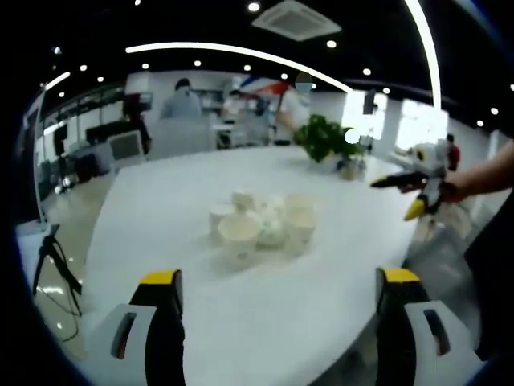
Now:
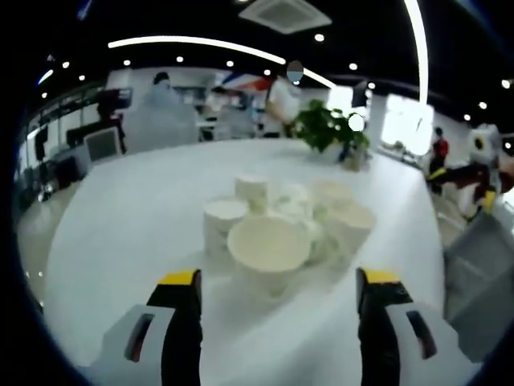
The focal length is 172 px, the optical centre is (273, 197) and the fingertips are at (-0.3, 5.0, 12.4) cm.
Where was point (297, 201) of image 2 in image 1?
[272, 207]
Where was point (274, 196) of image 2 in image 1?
[259, 202]
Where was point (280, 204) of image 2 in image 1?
[261, 208]
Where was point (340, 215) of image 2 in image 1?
[292, 218]
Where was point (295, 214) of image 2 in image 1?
[269, 215]
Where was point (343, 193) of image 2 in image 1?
[307, 202]
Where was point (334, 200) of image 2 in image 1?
[296, 207]
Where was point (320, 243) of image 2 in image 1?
[278, 235]
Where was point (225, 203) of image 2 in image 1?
[221, 206]
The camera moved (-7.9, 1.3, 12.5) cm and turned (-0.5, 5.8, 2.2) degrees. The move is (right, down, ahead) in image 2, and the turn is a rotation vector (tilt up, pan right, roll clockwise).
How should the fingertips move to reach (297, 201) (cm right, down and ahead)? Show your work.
Match in image 1: (272, 207)
Lens distortion: small
With the camera's turn undone = (272, 207) rotated by (0.5, -5.8, -2.2) degrees = (255, 206)
Shift in x = 255 − 297 = -42 px
Pixels from centre = 255 − 273 = -18 px
Depth = (focal length × move right − pixels from centre × move ahead) / shift = (172 × (-7.9) − (-18) × 12.5) / (-42) = (-1358.8 − (-225)) / (-42) = -1133.8 / (-42) = 27.0 cm
Right of the camera = (x − centre x) × depth / focal length = (297 − 273) × 27.0 / 172 = 3.8 cm
Down from the camera = (y − centre y) × depth / focal length = (201 − 197) × 27.0 / 172 = 0.6 cm
Offset = (right, down, depth) − fingertips = (3.8, 0.6, 27.0) − (-0.3, 5.0, 12.4) = (4.1, -4.4, 14.6) cm
Between the fingers? no
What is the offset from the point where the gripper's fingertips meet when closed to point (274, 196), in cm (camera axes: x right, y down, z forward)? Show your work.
Match in image 1: (259, 202)
Lens distortion: small
With the camera's turn undone = (259, 202) rotated by (0.5, -5.8, -2.2) degrees = (241, 201)
Shift in x = 241 − 274 = -33 px
Pixels from centre = 241 − 273 = -32 px
Depth = (focal length × move right − pixels from centre × move ahead) / shift = (172 × (-7.9) − (-32) × 12.5) / (-33) = (-1358.8 − (-400)) / (-33) = -958.8 / (-33) = 29.1 cm
Right of the camera = (x − centre x) × depth / focal length = (274 − 273) × 29.1 / 172 = 0.2 cm
Down from the camera = (y − centre y) × depth / focal length = (196 − 197) × 29.1 / 172 = -0.2 cm
Offset = (right, down, depth) − fingertips = (0.2, -0.2, 29.1) − (-0.3, 5.0, 12.4) = (0.5, -5.2, 16.7) cm
Between the fingers? no
